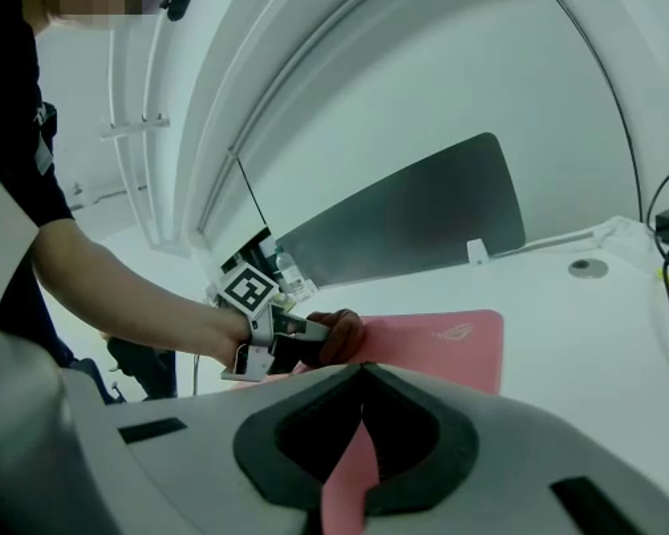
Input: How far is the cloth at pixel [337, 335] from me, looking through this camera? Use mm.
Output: 322 mm.
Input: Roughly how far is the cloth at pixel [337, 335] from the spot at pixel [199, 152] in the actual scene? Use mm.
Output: 1641 mm.
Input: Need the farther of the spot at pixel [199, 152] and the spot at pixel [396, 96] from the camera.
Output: The spot at pixel [199, 152].
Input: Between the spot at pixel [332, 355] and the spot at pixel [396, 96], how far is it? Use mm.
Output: 778 mm.
